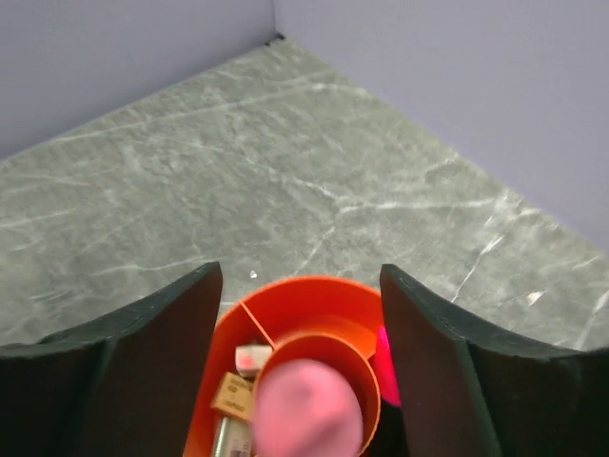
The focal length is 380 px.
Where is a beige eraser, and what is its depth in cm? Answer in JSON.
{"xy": [250, 357], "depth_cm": 20.9}
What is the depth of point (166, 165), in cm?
44.1
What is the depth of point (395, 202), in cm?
39.6
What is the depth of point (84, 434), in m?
0.07
